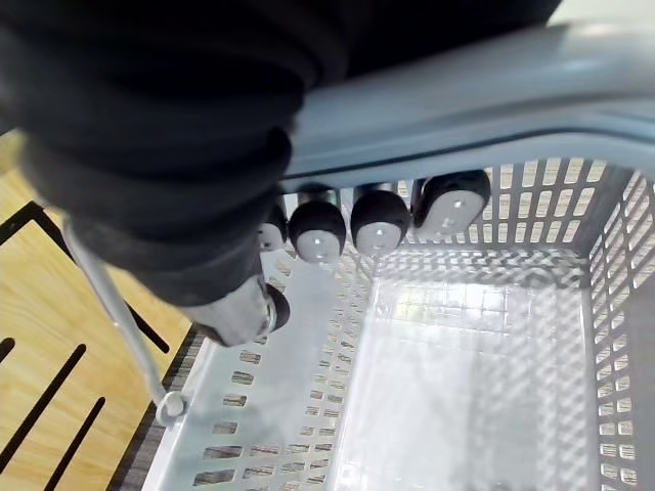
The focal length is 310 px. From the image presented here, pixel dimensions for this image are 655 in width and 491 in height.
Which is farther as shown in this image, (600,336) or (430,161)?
(600,336)

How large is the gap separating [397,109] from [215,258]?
0.05 meters

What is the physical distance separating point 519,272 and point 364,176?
0.30m

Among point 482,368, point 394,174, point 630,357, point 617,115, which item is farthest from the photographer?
point 482,368

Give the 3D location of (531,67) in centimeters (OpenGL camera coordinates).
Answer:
(3.5, 3.2, -5.1)

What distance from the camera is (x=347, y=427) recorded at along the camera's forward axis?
31.3cm

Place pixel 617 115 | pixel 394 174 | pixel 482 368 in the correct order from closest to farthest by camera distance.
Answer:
1. pixel 617 115
2. pixel 394 174
3. pixel 482 368

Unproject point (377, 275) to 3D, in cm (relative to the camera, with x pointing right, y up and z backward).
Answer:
(6.8, -2.1, -36.9)

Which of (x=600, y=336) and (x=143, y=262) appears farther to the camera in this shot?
(x=600, y=336)

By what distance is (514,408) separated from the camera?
0.27 m

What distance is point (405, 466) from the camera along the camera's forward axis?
0.928ft

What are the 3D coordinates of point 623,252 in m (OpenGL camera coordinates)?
(0.211, 0.004, -0.212)

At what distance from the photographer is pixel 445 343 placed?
1.040 feet

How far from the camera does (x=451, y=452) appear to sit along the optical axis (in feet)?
0.90

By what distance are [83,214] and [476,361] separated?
0.33 meters

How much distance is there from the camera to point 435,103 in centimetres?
5.9

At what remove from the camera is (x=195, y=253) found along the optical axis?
64mm

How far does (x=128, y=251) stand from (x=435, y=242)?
1.023ft

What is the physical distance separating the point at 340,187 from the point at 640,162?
65 millimetres

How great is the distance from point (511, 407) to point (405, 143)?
0.30m

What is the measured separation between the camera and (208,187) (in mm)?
55

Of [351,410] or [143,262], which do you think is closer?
[143,262]

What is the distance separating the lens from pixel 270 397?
0.22m
